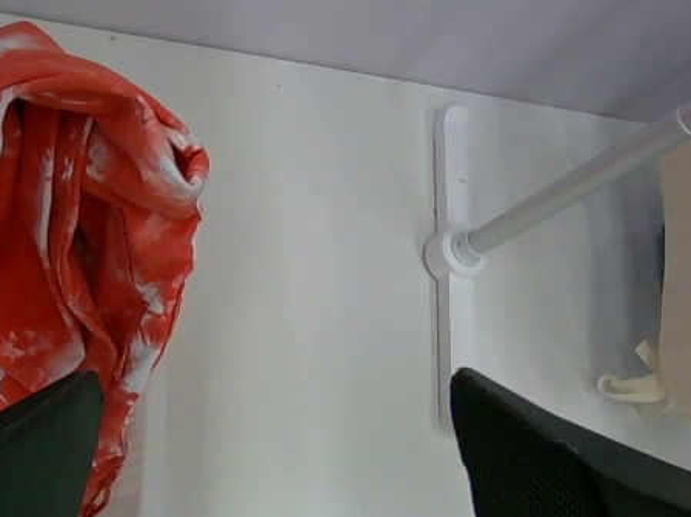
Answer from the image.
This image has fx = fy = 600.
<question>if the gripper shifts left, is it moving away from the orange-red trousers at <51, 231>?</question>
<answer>No.</answer>
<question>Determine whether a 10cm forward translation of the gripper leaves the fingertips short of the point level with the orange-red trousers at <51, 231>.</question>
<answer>Yes.</answer>
